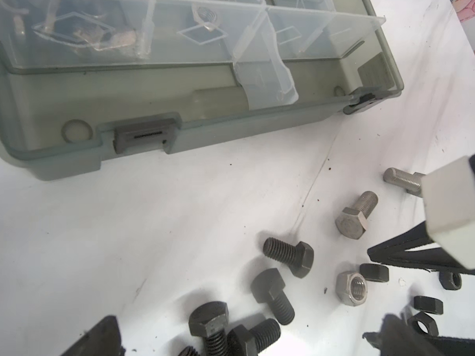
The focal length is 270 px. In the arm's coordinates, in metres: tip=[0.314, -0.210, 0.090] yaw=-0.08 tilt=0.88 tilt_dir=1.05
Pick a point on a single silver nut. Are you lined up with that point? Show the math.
Single silver nut: at (204, 17)
Spot straight below the gripper: (190, 308)
Error right in the image ≈ -0.014 m (as if seen from straight overhead; perspective puts the point's pixel right of the landing spot)
Error up in the image ≈ 0.157 m
Image right, in the arm's axes = (cos(yaw), sin(yaw)) = (cos(-0.08), sin(-0.08)) = (0.997, -0.080)
Image up, in the arm's axes = (-sin(yaw), cos(yaw)) = (0.080, 0.997)
Move = error right × image right + error up × image up = -0.014 × (0.997, -0.080) + 0.157 × (0.080, 0.997) = (-0.001, 0.158) m
New position = tip + move = (0.314, -0.210) + (-0.001, 0.158) = (0.313, -0.052) m
Distance to move = √((-0.001)² + 0.158²) = 0.158 m
Lined up (within 0.02 m)? 0.158 ≥ 0.02, so no
